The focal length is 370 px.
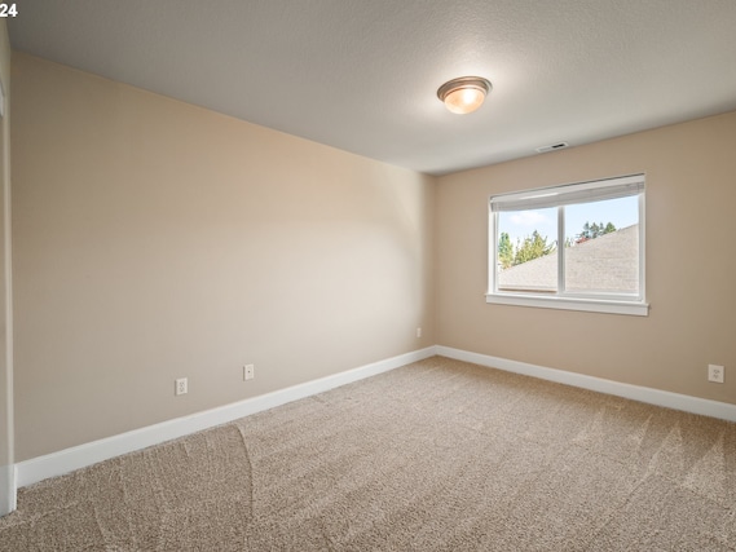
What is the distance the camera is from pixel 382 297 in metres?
4.13

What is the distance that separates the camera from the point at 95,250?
2295mm

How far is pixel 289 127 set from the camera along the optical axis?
3.10m

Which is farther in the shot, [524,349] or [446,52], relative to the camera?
[524,349]

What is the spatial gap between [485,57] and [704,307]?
2655 mm

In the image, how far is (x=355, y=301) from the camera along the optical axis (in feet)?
12.6

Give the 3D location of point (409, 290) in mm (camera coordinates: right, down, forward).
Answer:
(511, 175, 4478)

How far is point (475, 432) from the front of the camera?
8.76 feet

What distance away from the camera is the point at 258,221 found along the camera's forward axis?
3054mm

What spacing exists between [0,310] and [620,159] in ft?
14.8

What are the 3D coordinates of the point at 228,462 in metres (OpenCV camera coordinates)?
(-0.86, 1.15, 2.28)

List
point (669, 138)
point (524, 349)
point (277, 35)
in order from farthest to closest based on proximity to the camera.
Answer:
point (524, 349)
point (669, 138)
point (277, 35)

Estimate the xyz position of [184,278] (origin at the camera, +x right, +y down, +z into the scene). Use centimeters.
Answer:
(-132, 2, 266)

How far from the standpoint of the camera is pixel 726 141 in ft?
9.11

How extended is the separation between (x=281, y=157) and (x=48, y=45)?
1562mm

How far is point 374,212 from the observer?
4046 millimetres

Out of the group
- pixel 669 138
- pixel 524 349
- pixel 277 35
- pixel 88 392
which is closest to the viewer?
pixel 277 35

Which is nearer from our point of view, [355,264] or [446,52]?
[446,52]

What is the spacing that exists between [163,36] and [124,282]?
147cm

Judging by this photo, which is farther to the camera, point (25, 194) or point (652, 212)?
point (652, 212)

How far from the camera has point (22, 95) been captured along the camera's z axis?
205 centimetres

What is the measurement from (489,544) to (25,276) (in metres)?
2.75

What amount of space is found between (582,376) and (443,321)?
1.70 metres
